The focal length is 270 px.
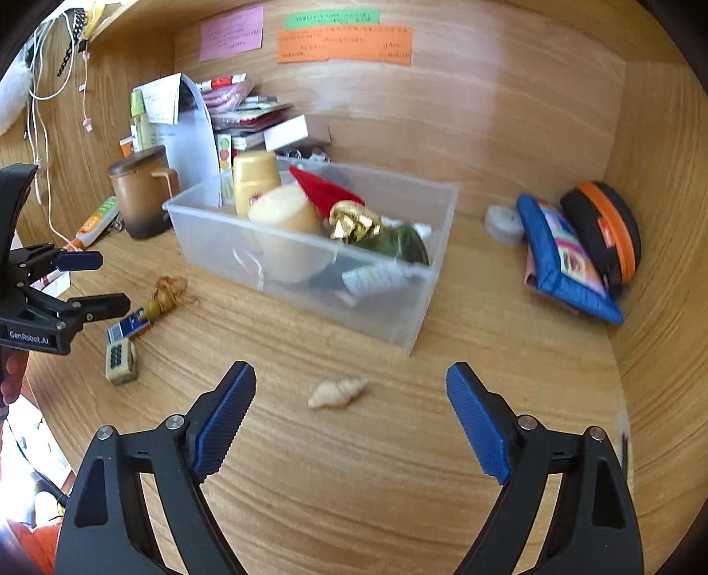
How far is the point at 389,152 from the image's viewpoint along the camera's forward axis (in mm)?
372

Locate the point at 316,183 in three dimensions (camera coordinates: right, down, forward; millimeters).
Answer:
(-29, -81, 202)

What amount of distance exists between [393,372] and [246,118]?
341 millimetres

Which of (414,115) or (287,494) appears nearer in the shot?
(287,494)

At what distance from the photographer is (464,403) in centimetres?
8.8

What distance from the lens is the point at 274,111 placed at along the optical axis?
0.335 metres

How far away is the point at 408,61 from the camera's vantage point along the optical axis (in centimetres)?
27.4

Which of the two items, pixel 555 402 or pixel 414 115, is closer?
pixel 555 402

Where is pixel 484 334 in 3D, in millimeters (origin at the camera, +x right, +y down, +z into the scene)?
(113, 40, 216)

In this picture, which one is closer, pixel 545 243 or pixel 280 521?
pixel 280 521

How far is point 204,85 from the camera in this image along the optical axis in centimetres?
29.2

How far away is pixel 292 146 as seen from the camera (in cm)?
34.7

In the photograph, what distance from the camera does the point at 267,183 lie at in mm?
229

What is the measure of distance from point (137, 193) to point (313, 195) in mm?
253

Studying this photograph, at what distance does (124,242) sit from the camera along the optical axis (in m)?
0.293

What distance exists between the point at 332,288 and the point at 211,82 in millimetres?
393

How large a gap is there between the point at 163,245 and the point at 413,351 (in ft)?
1.046
